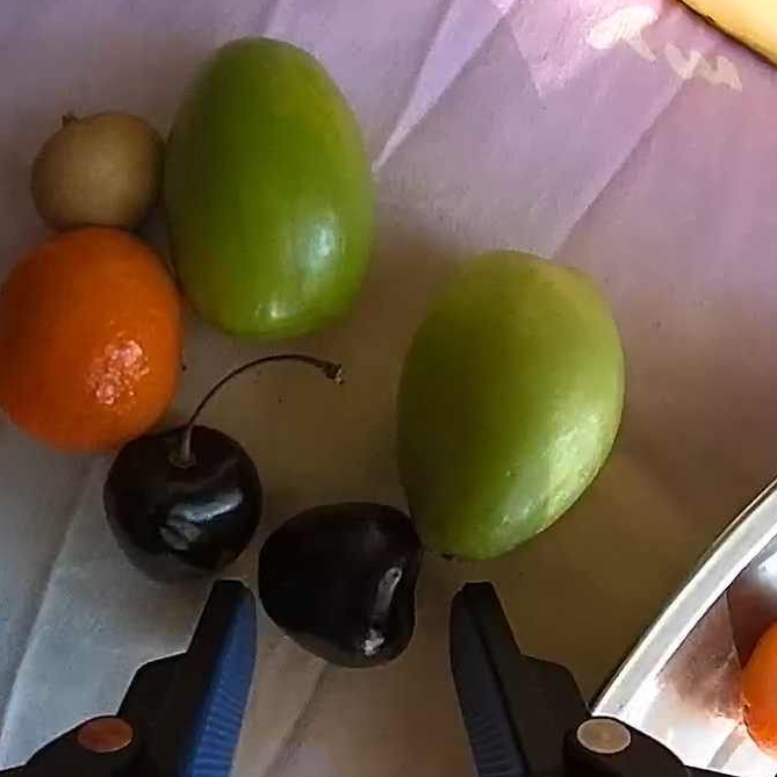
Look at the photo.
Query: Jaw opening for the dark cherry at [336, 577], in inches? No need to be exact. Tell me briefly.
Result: I'd put it at 1 in.
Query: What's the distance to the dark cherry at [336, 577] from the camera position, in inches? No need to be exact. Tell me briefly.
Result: 4 in.
